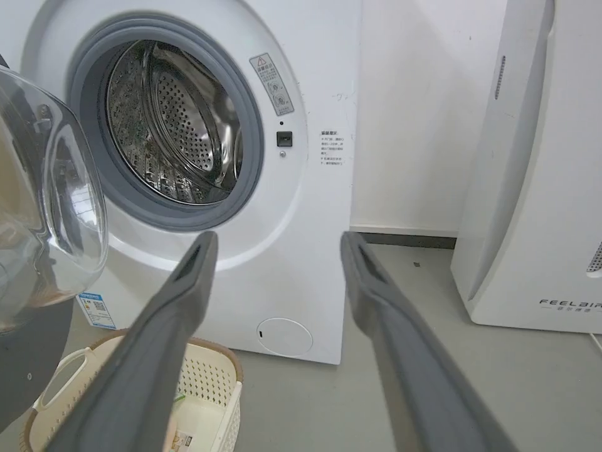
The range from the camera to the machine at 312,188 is 449 mm.
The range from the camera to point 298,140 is 436 mm.
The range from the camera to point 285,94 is 408 mm.
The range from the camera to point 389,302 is 80 mm.
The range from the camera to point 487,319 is 734 mm.
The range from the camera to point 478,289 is 714 mm.
